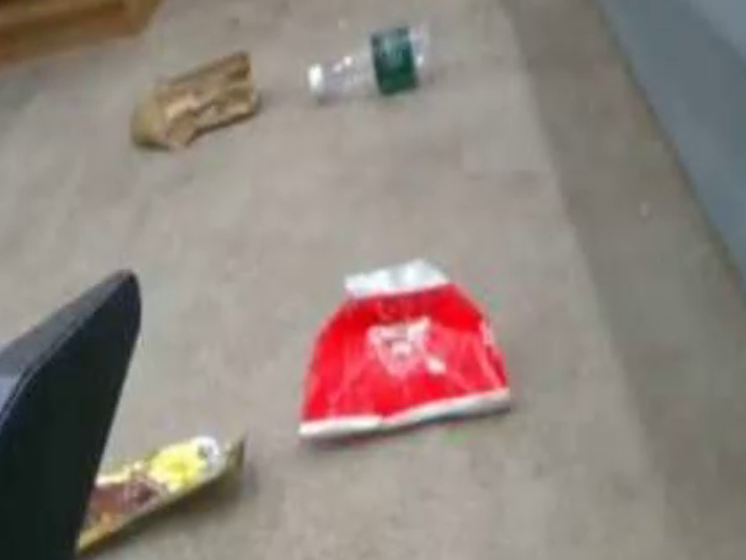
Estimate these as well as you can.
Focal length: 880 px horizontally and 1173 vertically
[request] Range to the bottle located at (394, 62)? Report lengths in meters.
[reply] 1.189 meters
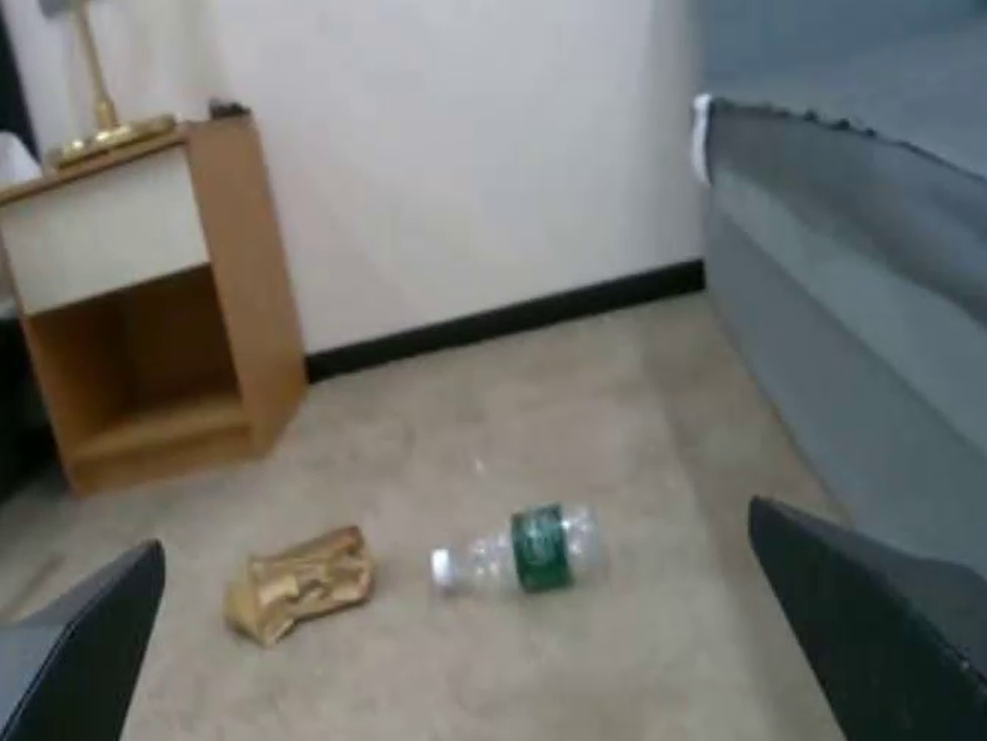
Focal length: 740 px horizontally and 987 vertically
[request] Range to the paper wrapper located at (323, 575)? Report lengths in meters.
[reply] 0.858 meters
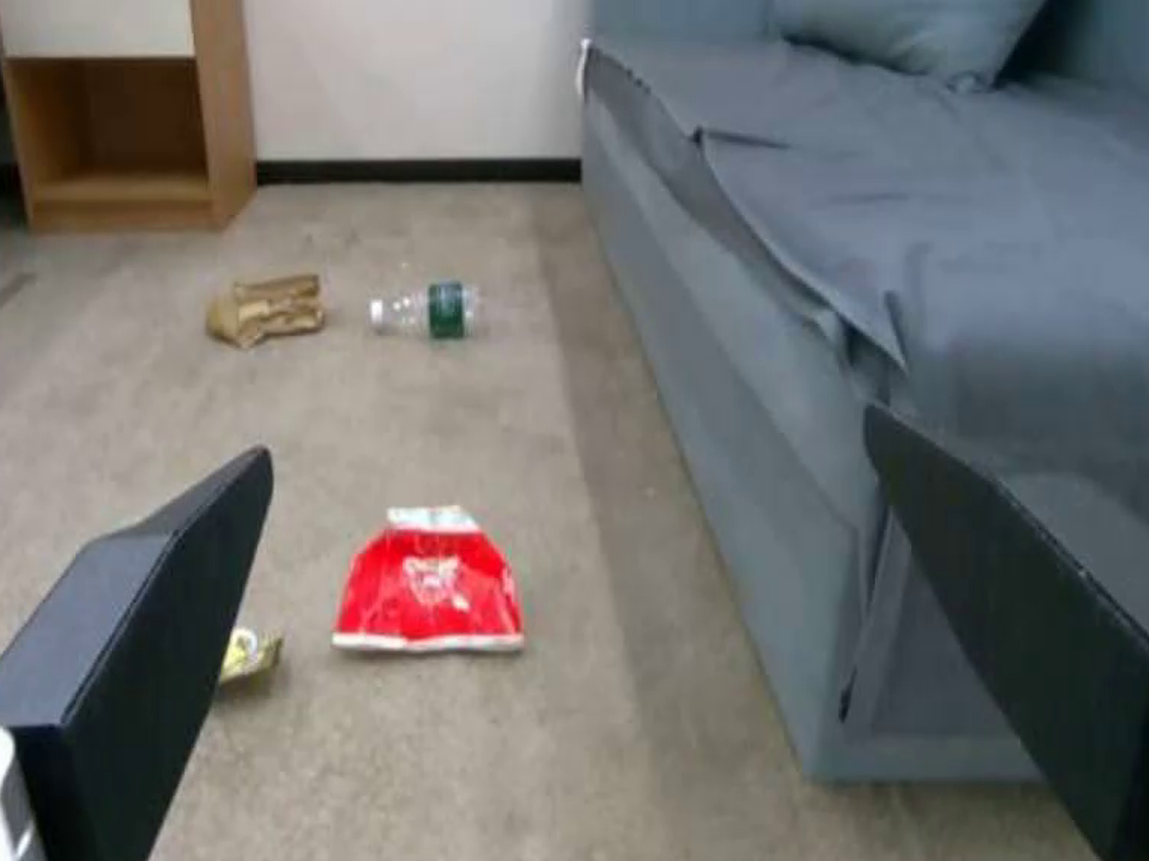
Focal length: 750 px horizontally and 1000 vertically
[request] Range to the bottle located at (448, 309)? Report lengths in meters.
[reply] 1.164 meters
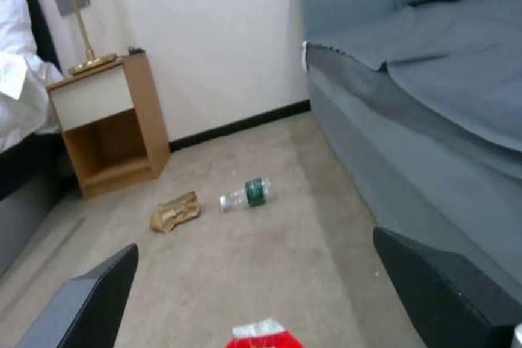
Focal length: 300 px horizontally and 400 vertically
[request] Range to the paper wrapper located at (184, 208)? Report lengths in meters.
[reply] 1.029 meters
